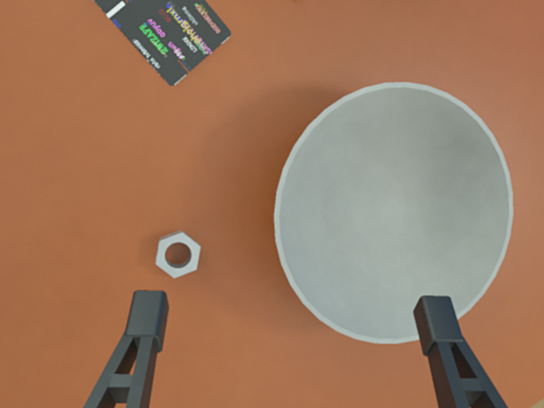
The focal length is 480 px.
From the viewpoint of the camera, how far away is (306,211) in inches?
12.82

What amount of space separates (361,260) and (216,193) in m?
0.114

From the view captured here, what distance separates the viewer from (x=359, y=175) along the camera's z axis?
336 millimetres

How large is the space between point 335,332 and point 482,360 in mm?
130

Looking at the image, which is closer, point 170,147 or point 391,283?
point 170,147

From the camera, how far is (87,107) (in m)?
0.294

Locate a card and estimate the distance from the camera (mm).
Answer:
(165, 27), 300 mm

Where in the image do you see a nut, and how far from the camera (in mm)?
(177, 267), 303 mm

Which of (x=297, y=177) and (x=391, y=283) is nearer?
(x=297, y=177)

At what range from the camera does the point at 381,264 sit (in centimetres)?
34.4

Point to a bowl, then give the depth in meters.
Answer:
(392,209), 0.345 meters

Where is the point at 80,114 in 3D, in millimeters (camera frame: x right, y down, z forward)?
(-118, -55, 293)

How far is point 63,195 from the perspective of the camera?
29.5cm

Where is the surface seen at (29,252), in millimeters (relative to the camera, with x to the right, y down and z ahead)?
(-149, 30, 293)

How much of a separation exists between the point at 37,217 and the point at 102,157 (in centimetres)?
5.4

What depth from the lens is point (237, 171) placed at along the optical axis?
1.048 feet

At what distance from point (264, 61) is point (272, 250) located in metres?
0.128

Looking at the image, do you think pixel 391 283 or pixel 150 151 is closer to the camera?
pixel 150 151

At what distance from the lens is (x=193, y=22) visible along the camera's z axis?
0.304m

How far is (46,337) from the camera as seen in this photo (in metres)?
0.299
